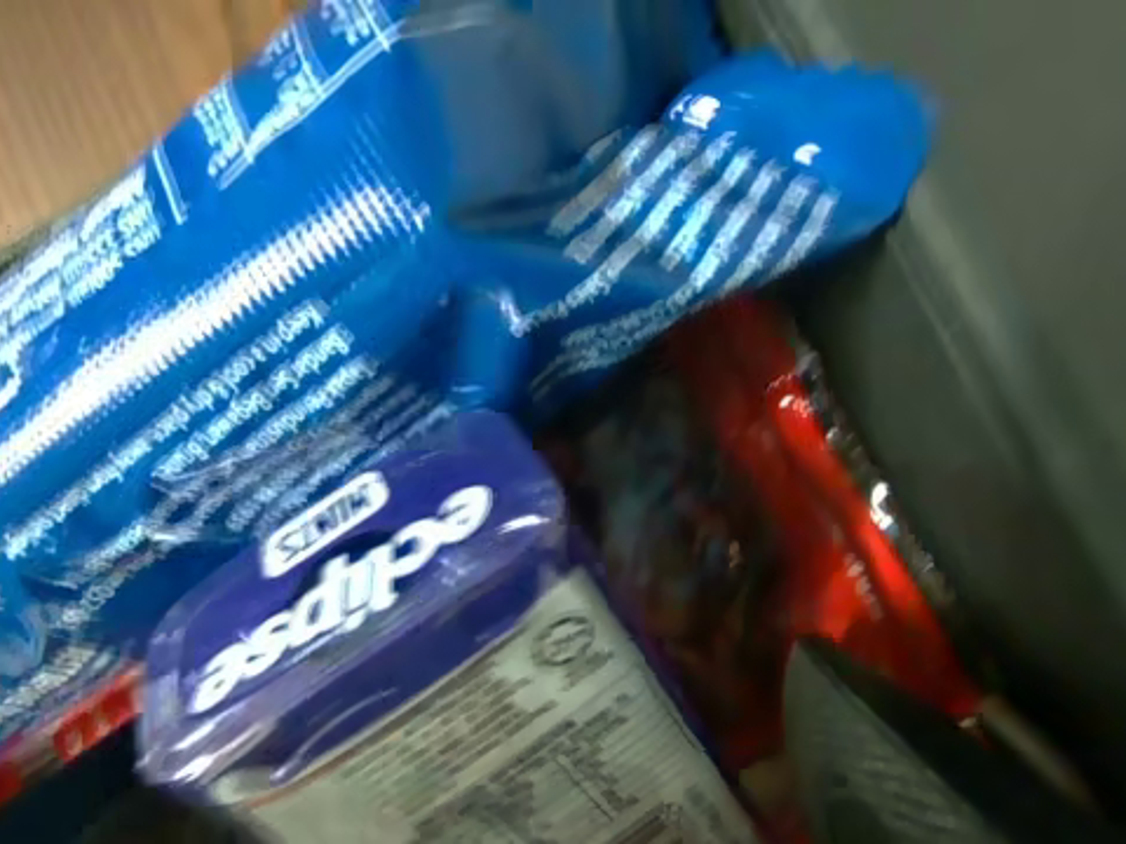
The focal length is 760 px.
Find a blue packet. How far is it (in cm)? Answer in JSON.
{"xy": [416, 226], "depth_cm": 5.8}
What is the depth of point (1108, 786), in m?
0.09
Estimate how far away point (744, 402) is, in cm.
10.8
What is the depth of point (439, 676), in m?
0.06
